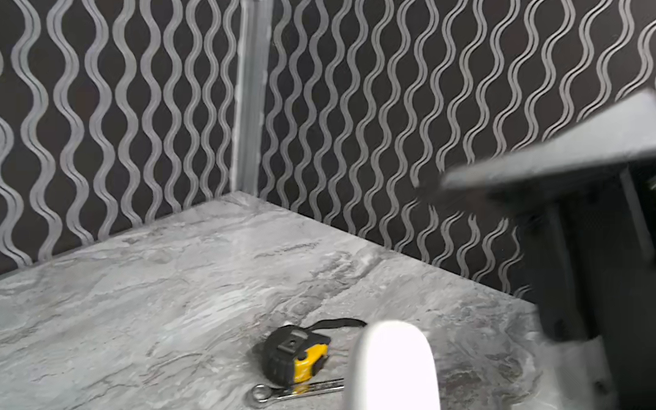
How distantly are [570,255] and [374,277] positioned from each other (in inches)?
20.74

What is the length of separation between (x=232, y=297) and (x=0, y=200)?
289 millimetres

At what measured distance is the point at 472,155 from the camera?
690mm

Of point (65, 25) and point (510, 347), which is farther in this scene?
point (65, 25)

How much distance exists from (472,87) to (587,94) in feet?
0.587

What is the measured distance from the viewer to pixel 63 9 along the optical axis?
0.575 m

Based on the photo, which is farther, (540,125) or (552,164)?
(540,125)

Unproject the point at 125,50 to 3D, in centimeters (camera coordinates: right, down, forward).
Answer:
(-28.1, -20.6, 65.7)

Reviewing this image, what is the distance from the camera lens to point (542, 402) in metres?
0.455

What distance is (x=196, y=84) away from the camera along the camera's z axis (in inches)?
30.88

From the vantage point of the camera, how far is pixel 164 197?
2.577 ft

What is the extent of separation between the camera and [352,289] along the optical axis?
24.65 inches

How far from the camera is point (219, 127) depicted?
0.859 m

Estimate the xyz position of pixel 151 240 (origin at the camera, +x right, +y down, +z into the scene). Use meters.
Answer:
(-0.257, 0.052, 0.674)

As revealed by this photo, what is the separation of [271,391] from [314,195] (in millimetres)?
499

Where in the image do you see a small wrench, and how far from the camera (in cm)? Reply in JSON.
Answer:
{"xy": [296, 391], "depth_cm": 43.3}

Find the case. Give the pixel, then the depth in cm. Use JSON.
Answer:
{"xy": [389, 385], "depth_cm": 8.0}

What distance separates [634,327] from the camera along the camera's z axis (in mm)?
124

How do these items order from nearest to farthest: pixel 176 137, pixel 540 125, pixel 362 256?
1. pixel 540 125
2. pixel 362 256
3. pixel 176 137
